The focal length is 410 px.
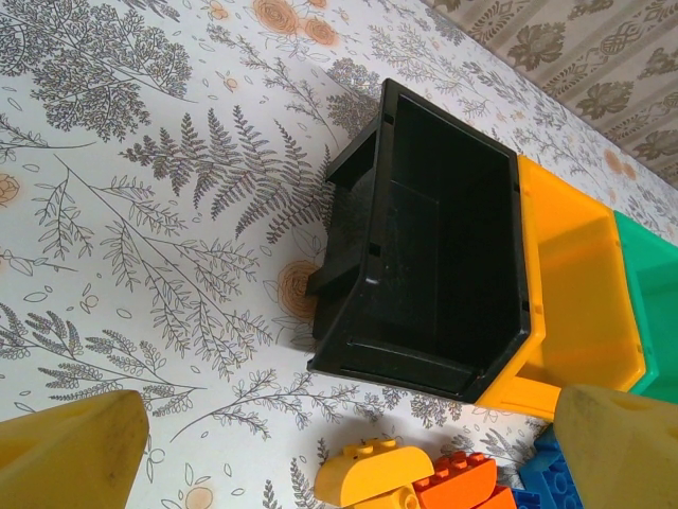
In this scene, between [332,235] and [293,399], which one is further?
[332,235]

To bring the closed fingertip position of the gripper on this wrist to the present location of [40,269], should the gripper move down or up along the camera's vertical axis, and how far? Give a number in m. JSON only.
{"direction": "up", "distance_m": 0.027}

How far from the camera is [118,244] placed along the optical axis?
0.740 ft

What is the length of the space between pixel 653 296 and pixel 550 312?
0.432 ft

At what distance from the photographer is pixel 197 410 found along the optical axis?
21.7 centimetres

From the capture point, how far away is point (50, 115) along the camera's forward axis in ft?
0.755

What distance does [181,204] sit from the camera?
25.1 centimetres

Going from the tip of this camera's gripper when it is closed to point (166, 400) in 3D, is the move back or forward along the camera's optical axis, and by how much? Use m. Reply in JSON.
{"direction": "forward", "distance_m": 0.118}

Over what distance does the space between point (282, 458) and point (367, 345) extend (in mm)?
80

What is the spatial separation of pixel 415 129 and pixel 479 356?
0.160 m

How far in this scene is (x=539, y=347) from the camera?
0.365m

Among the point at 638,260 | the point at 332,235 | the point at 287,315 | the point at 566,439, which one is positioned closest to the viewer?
the point at 566,439

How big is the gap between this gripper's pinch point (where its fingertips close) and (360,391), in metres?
0.183

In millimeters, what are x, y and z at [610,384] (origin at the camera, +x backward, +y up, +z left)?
(-306, -97, -201)

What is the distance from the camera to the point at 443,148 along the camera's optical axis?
30.4cm

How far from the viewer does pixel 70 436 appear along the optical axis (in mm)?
70

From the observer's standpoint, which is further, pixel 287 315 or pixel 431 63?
pixel 431 63

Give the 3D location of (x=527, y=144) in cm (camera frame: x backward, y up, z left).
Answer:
(-47.7, 12.8, -21.4)

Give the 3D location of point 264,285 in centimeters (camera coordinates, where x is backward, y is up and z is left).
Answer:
(-26.0, -1.9, 4.9)

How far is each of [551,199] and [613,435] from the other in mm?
302

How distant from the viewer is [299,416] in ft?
0.796

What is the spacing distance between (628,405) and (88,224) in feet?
0.801

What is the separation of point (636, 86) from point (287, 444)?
638 millimetres

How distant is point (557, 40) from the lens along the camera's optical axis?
1.708ft

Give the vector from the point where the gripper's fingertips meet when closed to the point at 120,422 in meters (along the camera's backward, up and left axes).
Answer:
(0.009, 0.000, 0.048)

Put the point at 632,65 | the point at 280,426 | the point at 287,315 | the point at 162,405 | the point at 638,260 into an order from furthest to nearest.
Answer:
the point at 632,65
the point at 638,260
the point at 287,315
the point at 280,426
the point at 162,405

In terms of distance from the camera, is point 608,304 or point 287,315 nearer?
point 287,315
